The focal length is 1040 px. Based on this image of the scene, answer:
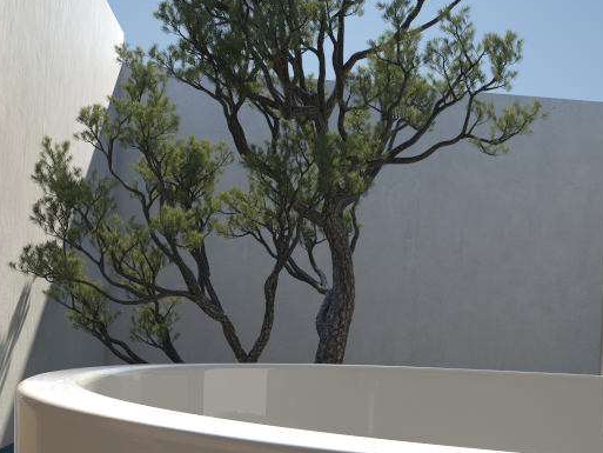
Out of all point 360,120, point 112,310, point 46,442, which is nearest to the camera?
point 46,442

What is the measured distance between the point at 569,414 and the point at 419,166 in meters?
7.72

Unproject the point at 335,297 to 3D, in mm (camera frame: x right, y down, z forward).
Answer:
(195, 400, 5870)

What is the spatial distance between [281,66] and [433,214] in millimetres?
3641

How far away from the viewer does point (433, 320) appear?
8.79 meters

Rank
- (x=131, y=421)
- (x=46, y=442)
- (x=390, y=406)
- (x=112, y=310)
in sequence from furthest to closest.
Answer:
(x=112, y=310) > (x=390, y=406) > (x=46, y=442) > (x=131, y=421)

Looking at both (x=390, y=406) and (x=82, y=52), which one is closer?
(x=390, y=406)

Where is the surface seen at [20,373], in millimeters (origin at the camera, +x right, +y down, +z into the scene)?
(-1517, 801, 5729)

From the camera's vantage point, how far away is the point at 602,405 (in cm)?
124

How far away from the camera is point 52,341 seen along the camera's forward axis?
21.4ft

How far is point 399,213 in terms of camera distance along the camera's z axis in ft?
29.1

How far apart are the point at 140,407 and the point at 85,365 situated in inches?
291

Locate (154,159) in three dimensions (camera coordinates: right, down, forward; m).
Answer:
(-0.74, -0.34, 5.43)

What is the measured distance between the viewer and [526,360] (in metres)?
8.79

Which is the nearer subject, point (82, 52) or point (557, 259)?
point (82, 52)

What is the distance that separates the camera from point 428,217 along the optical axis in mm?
8863

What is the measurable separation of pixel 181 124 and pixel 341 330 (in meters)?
3.61

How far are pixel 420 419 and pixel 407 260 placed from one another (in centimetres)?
765

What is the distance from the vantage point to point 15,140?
17.8 feet

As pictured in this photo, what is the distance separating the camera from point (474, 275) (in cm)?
884

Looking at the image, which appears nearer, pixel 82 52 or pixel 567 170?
pixel 82 52

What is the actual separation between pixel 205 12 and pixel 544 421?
12.7ft

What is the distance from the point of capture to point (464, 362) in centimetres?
877
